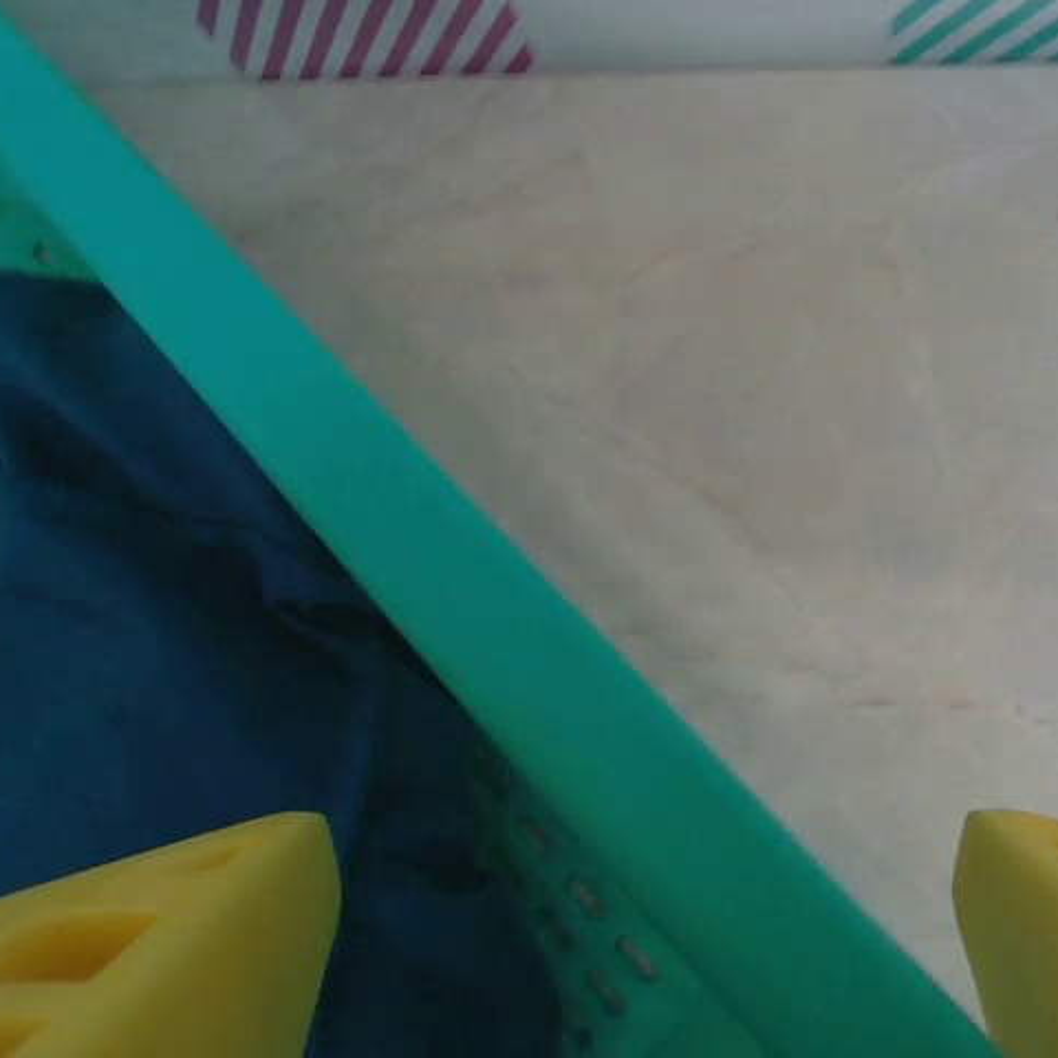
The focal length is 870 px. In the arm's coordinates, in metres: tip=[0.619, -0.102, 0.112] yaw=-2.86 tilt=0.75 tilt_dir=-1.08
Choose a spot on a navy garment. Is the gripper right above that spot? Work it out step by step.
Navy garment: at (144, 662)
Spot straight below the gripper: (645, 859)
Error right in the image ≈ -0.086 m
Error up in the image ≈ 0.027 m
Image right, in the arm's axes = (cos(yaw), sin(yaw)) = (cos(-2.86), sin(-2.86)) = (-0.961, -0.278)
Image up, in the arm's axes = (-sin(yaw), cos(yaw)) = (0.278, -0.961)
Move = error right · image right + error up · image up = -0.086 · (-0.961, -0.278) + 0.027 · (0.278, -0.961) = (0.090, -0.002) m
Goal = tip + move = (0.619, -0.102) + (0.090, -0.002) = (0.709, -0.104) m
Distance to move = √(0.090² + (-0.002)²) = 0.090 m
Lined up (within 0.02 m)? 0.090 ≥ 0.02, so no
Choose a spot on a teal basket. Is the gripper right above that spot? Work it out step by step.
Teal basket: at (452, 596)
Spot straight below the gripper: (645, 859)
Error right in the image ≈ -0.014 m
Error up in the image ≈ 0.025 m
Image right, in the arm's axes = (cos(yaw), sin(yaw)) = (cos(-2.86), sin(-2.86)) = (-0.961, -0.278)
Image up, in the arm's axes = (-sin(yaw), cos(yaw)) = (0.278, -0.961)
Move = error right · image right + error up · image up = -0.014 · (-0.961, -0.278) + 0.025 · (0.278, -0.961) = (0.020, -0.020) m
Goal = tip + move = (0.619, -0.102) + (0.020, -0.020) = (0.639, -0.122) m
Distance to move = √(0.020² + (-0.020)²) = 0.028 m
Lined up (within 0.02 m)? 0.028 ≥ 0.02, so no
